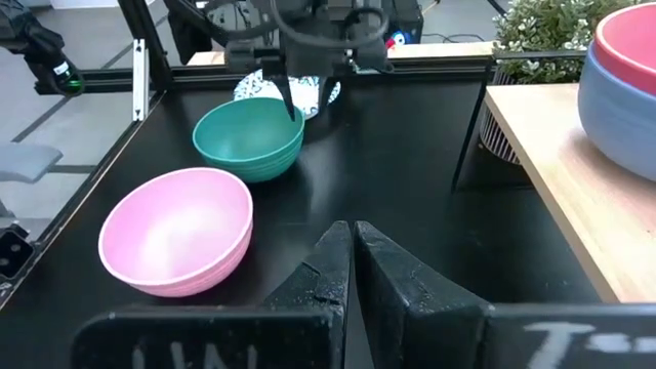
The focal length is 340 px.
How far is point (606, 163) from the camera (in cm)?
25.4
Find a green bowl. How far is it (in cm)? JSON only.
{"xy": [247, 133], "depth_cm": 54.4}
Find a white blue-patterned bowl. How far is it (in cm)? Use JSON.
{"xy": [253, 87], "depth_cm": 64.7}
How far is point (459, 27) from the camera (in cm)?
323.8
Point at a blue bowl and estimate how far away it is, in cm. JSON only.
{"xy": [616, 107], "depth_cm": 21.0}
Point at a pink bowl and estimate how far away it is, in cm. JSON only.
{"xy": [174, 241], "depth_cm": 40.3}
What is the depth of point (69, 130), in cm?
256.2
